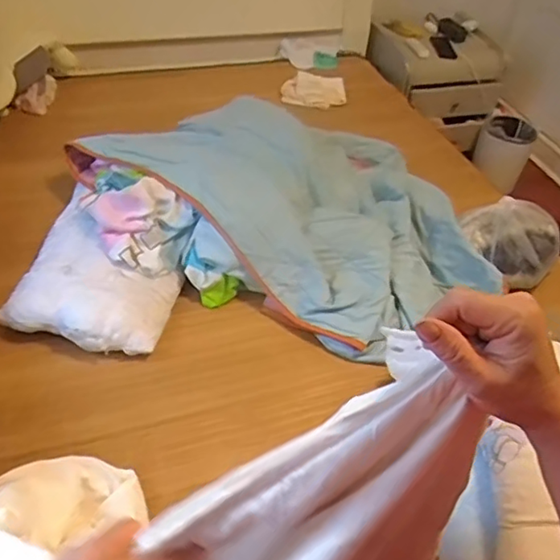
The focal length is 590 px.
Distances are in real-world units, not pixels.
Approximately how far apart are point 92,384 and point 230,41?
5.481ft

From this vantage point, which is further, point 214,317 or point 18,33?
point 18,33

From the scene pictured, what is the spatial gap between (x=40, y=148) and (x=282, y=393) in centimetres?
110.3

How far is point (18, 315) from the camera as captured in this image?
3.847 ft

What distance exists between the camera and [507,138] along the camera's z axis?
242.5cm

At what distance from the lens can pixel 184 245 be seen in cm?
133.6

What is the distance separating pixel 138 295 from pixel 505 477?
0.765m

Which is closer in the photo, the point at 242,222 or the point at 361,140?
the point at 242,222

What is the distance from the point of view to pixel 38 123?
184.0 cm

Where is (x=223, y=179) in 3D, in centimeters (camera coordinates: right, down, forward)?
(-13.2, -23.6, 137.1)

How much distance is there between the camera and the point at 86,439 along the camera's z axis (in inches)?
42.63

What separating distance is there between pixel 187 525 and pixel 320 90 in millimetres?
1984

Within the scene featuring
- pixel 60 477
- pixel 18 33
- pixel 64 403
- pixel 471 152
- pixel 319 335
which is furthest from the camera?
pixel 471 152

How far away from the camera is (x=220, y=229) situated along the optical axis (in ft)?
4.348

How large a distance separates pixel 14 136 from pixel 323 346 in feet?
3.924

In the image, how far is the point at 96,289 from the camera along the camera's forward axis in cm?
116.7

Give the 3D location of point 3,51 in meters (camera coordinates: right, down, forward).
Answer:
(-0.949, -0.783, 2.018)

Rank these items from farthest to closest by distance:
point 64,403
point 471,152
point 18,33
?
1. point 471,152
2. point 18,33
3. point 64,403

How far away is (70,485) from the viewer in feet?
3.102

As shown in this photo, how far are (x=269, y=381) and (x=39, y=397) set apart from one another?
456 mm

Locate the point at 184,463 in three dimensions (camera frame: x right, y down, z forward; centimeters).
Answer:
(-17.1, 32.8, 105.3)

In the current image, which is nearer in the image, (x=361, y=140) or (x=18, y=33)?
(x=361, y=140)

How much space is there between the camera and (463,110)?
8.391 feet
